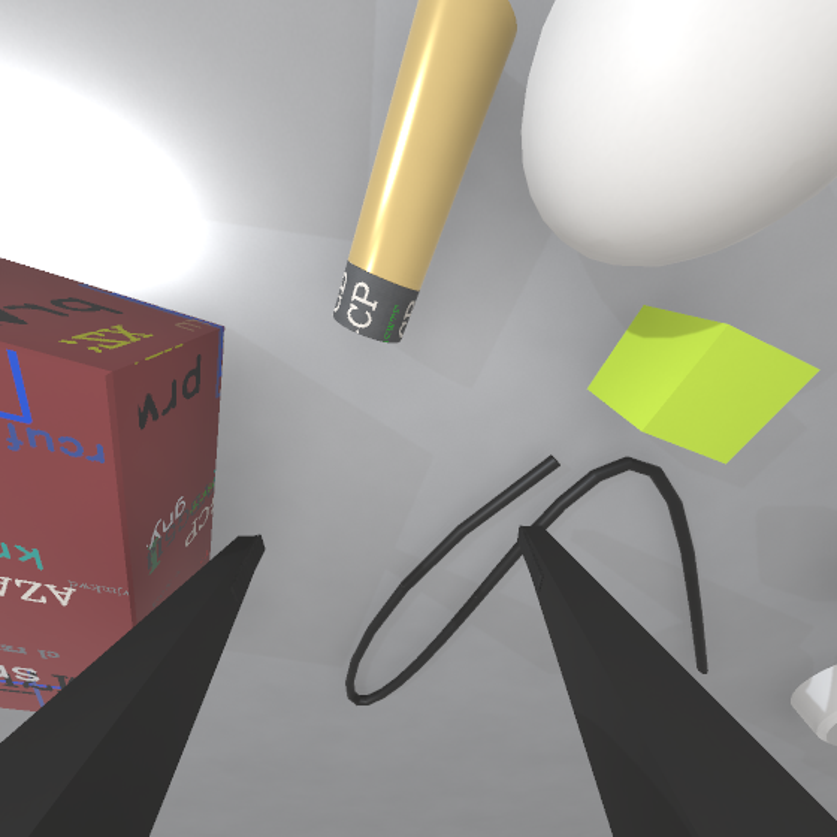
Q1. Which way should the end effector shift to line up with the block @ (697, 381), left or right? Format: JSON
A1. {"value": "right"}

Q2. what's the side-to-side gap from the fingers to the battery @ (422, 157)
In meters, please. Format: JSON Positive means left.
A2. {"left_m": -0.011}

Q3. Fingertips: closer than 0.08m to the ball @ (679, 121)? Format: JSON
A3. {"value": false}

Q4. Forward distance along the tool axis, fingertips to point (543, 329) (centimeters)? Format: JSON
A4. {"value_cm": 2.1}

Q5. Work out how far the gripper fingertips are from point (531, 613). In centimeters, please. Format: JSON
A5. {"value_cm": 11.6}

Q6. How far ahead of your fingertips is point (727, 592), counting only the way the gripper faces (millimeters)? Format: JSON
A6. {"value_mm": 25}

